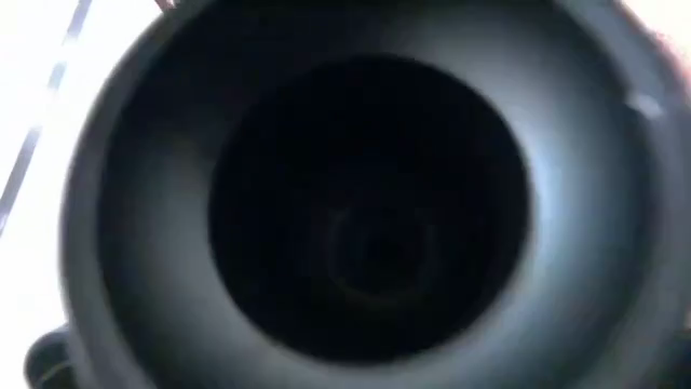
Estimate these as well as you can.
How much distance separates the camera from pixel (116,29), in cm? 151.9 cm
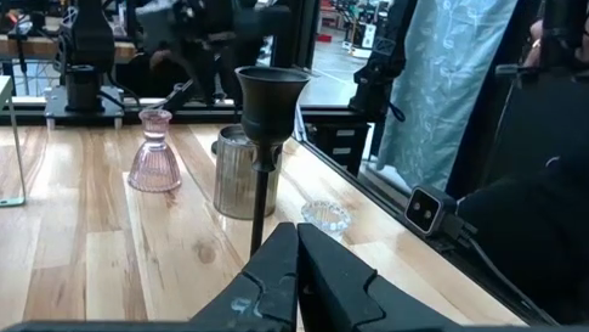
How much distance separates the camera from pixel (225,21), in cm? 40.6 cm
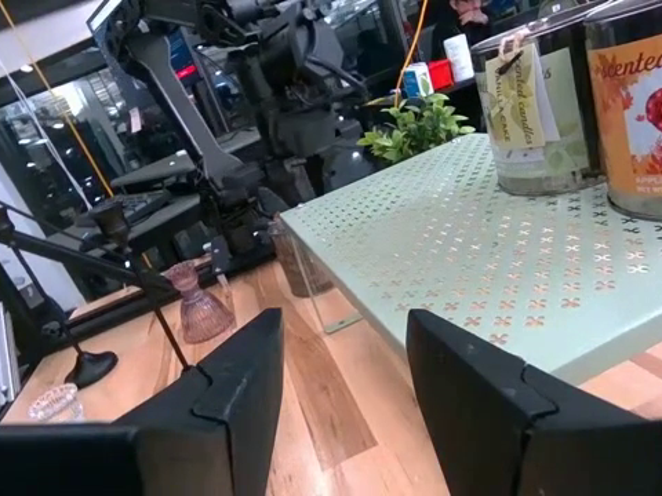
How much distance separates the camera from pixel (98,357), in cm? 57.1 cm
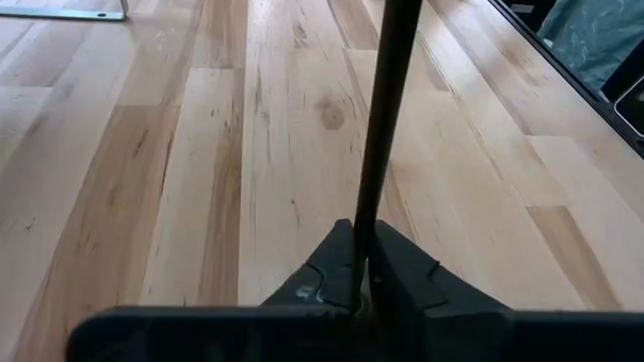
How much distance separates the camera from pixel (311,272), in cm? 7.2 cm
